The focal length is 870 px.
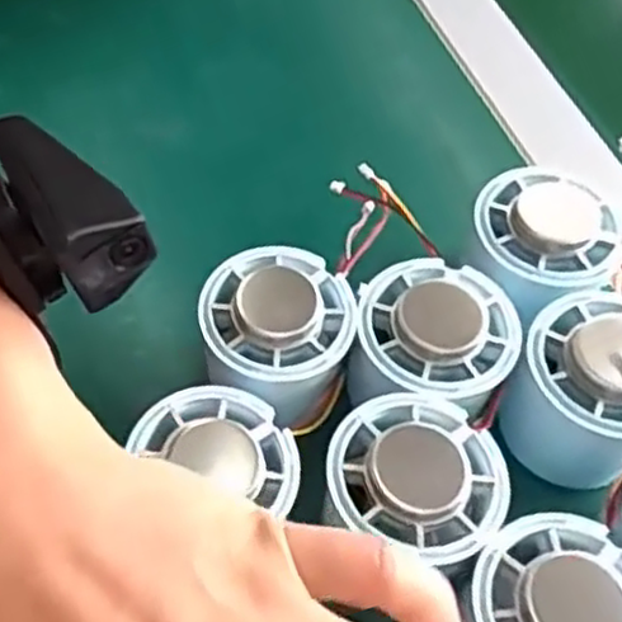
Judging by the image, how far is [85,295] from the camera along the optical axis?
244 millimetres

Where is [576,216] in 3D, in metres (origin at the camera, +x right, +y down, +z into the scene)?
(0.097, -0.036, 0.338)

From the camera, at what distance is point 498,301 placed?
0.32 metres

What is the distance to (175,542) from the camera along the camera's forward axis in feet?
0.66

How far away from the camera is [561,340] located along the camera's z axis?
31.4 cm

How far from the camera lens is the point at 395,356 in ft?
1.01

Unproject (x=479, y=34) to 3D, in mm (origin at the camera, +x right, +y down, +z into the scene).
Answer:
(153, -259, 830)

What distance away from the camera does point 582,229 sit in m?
0.34

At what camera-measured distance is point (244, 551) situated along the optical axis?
20.8 centimetres

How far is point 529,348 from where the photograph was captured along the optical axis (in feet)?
1.02

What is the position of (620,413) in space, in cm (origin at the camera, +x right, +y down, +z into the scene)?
(9.9, 3.3, 30.2)

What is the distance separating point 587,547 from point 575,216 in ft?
0.41

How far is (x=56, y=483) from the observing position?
197 millimetres
